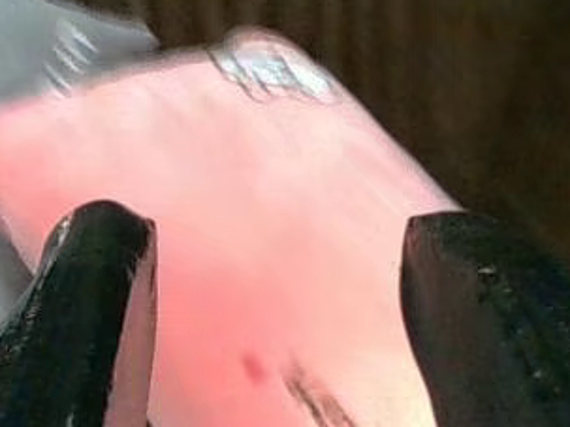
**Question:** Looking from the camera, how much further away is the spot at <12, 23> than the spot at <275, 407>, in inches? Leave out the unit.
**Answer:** 3.4

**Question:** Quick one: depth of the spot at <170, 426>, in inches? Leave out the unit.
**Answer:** 14.7

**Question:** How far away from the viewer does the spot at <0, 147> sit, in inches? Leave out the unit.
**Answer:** 16.2

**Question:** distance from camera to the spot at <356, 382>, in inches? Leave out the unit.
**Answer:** 13.4

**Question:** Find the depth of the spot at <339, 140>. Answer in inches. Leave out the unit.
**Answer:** 16.9

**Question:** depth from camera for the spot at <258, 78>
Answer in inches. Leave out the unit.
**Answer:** 18.1

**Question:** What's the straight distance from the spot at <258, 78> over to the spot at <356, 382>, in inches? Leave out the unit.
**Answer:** 8.0

